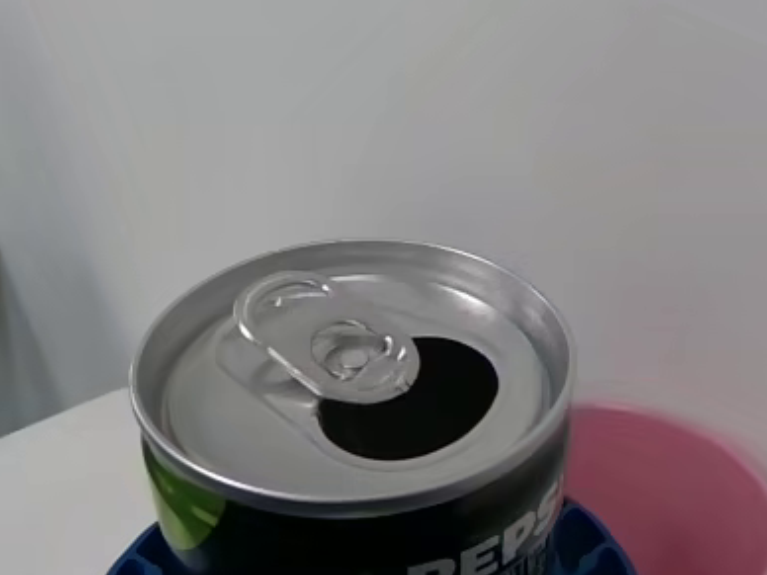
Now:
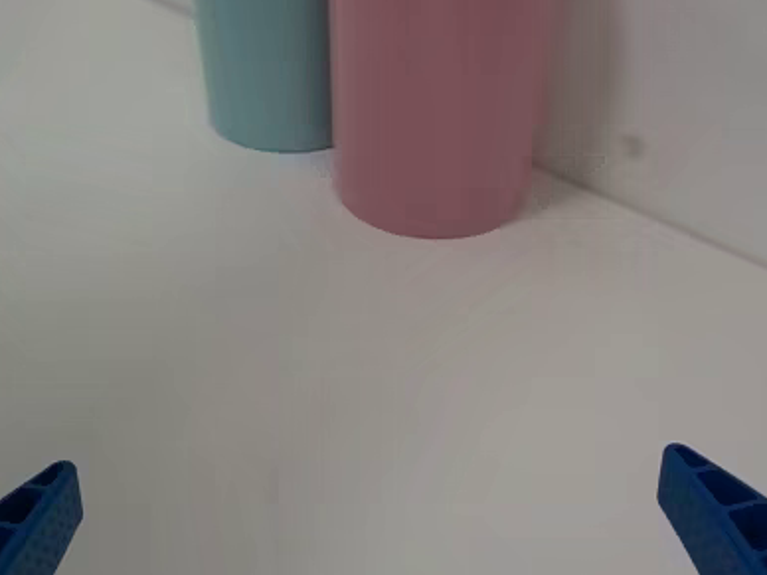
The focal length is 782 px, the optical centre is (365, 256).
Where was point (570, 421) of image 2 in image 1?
out of view
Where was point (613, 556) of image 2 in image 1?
out of view
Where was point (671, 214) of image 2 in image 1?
out of view
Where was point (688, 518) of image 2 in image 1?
on the gripper
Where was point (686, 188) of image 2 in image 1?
out of view
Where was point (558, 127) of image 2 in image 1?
out of view
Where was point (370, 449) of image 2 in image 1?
out of view
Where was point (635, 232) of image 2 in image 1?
out of view
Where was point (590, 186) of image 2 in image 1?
out of view
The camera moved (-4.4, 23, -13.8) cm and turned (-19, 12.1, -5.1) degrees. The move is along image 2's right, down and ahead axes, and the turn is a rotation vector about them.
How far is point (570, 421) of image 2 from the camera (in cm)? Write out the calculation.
In image 1: out of view, so can't triangulate
Estimated depth ≈ 42.2 cm
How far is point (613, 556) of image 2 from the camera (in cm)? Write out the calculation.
In image 1: out of view, so can't triangulate
Estimated depth ≈ 35.7 cm
